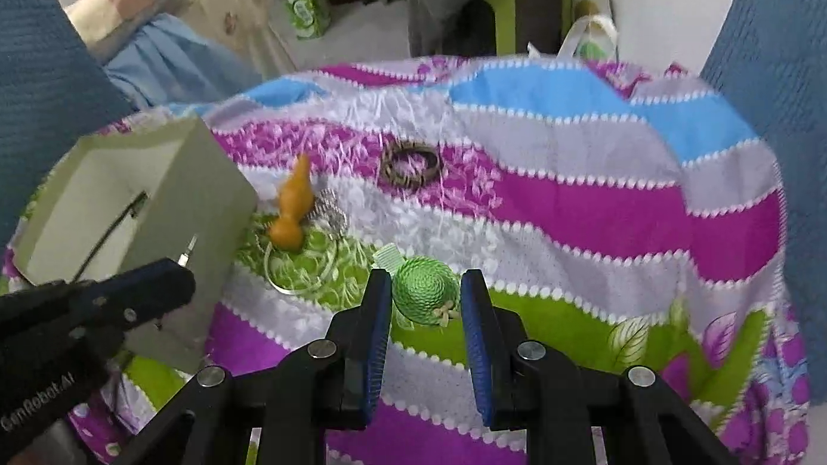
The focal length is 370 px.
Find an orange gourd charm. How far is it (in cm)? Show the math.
Pixel: (292, 214)
Opposite edges: (276, 197), (313, 208)
Apparent size = √((313 − 276)² + (208 − 197)²) = 39 px
True size ≈ 3.3 cm
Distance = focal length × true size ÷ apparent size = 370 × 3.3 ÷ 39 = 31.3 cm
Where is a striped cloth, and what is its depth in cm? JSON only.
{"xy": [574, 205], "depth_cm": 27.8}
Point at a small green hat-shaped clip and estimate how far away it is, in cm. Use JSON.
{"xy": [428, 295], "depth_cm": 12.0}
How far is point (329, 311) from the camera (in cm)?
24.8
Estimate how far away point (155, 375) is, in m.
0.22
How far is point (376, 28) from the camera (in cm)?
140.0
